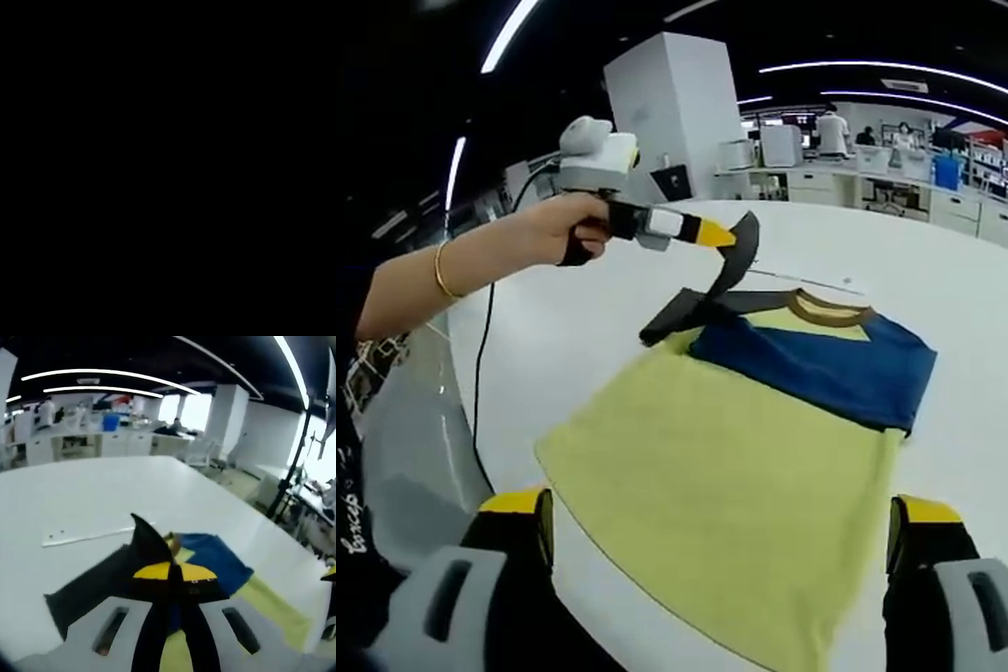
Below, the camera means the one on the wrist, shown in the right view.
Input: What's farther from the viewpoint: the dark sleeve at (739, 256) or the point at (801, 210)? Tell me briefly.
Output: The point at (801, 210), I'd say.
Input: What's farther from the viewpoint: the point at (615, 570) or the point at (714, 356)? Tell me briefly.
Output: The point at (714, 356), I'd say.
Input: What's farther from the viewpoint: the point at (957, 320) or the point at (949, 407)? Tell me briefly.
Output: The point at (957, 320), I'd say.
